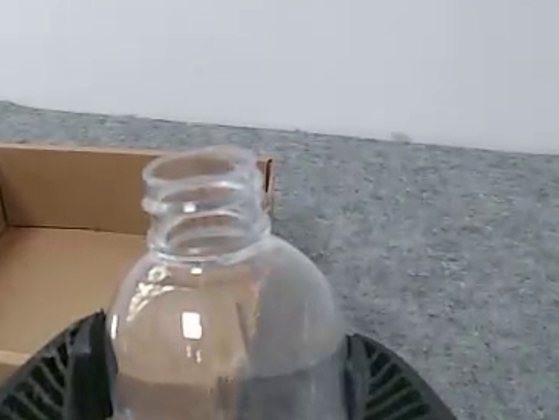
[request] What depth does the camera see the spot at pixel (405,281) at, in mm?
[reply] 319 mm
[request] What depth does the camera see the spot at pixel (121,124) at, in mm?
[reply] 480 mm
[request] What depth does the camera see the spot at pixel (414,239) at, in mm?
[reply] 345 mm
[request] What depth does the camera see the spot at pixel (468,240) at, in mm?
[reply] 343 mm
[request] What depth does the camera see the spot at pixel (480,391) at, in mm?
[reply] 270 mm
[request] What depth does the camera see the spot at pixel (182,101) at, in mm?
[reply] 474 mm
